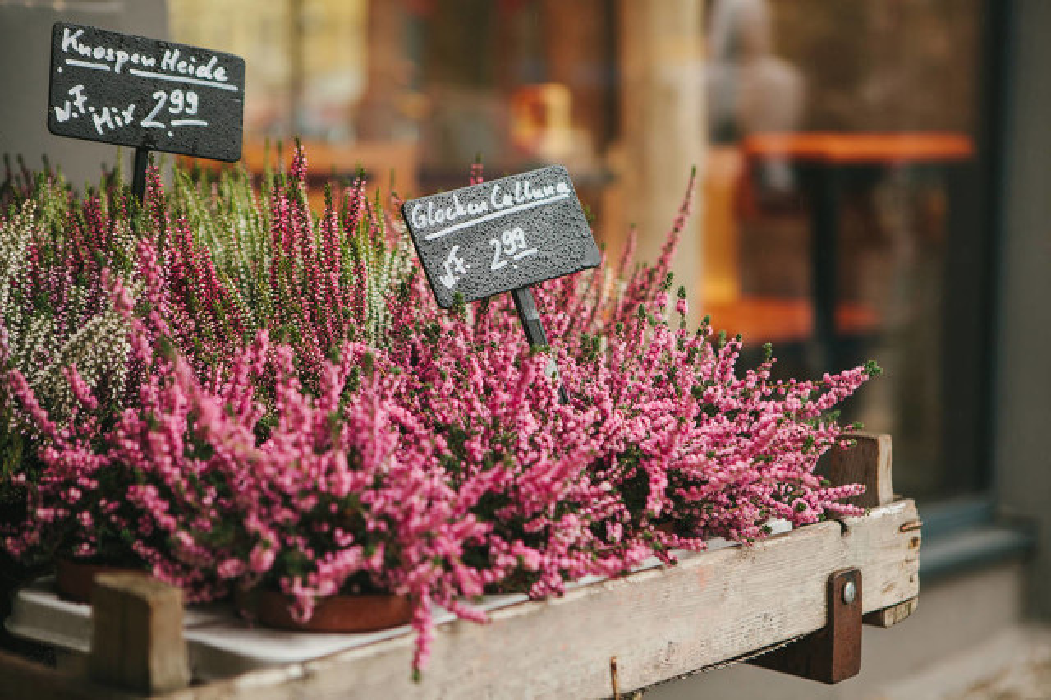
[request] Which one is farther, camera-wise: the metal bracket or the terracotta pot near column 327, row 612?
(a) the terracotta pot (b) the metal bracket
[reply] (b)
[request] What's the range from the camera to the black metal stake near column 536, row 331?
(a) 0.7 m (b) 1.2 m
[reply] (b)
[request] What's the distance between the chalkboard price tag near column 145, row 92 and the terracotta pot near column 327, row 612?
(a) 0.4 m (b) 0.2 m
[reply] (a)
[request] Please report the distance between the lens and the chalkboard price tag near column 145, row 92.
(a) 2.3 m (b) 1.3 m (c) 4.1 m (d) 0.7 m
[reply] (b)
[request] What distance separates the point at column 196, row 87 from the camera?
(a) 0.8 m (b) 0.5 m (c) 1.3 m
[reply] (c)
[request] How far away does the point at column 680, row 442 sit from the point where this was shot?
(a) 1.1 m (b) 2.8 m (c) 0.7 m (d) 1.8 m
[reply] (a)
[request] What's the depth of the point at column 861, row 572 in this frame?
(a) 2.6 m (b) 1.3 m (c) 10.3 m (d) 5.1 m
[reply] (b)
